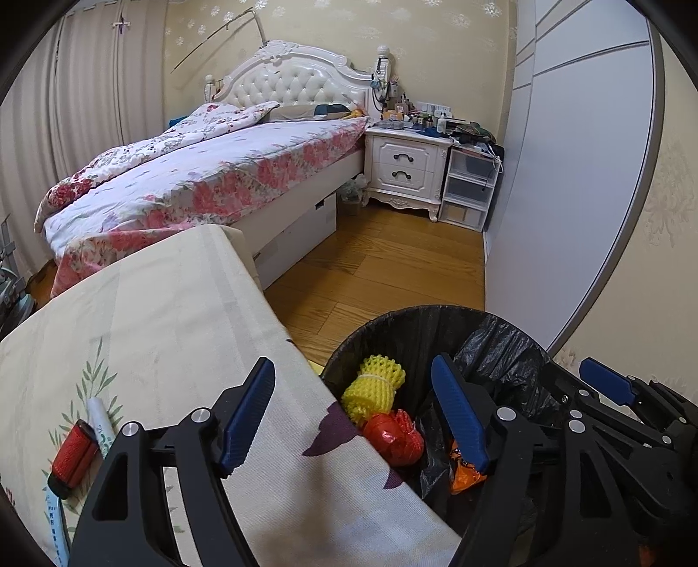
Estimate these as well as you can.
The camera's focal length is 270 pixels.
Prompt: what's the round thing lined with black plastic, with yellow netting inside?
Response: it's a trash bin with a black bag in it.

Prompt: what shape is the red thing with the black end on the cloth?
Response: it's shaped like a short cylinder.

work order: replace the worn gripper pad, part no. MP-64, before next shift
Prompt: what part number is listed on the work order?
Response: MP-64

Prompt: From the camera, how far is the floral bed @ (196, 175), in cm?
Response: about 59.7 centimeters

Prompt: Could you estimate how far the spot at (336, 294) is from the camera, in cm?
Response: about 115.2 centimeters

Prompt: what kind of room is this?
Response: a bedroom

